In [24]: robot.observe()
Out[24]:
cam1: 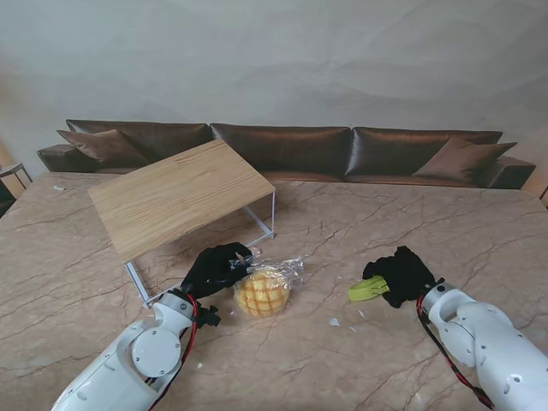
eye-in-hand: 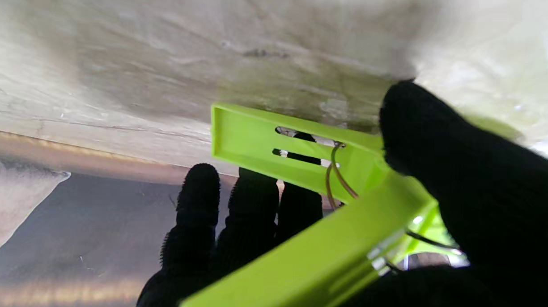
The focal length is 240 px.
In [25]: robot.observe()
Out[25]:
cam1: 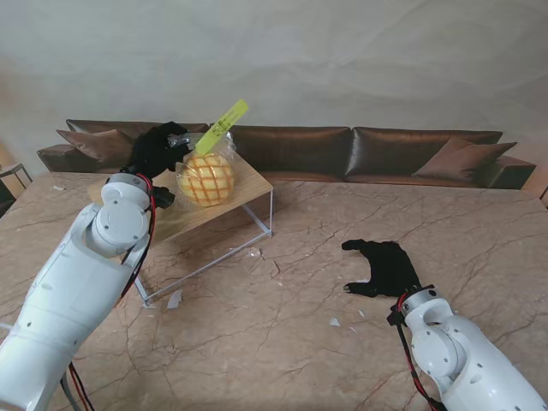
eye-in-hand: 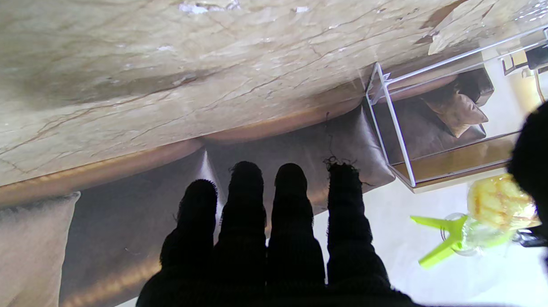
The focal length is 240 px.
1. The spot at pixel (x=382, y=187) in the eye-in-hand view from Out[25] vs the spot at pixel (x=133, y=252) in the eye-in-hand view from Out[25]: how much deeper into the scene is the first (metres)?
0.216 metres
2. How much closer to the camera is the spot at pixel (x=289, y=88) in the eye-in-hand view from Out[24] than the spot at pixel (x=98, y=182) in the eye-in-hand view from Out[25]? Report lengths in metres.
0.325 metres
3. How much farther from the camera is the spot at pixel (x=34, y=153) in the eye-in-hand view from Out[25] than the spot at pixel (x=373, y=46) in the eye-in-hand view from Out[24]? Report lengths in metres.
0.204 metres
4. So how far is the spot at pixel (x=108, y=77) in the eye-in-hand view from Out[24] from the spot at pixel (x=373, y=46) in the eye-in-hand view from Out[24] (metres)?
0.110 metres
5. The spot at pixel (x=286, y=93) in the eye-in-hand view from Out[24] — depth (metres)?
0.100 metres
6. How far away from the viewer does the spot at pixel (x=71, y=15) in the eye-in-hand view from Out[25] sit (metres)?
0.102 metres
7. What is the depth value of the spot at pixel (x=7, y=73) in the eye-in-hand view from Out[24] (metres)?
0.120 metres
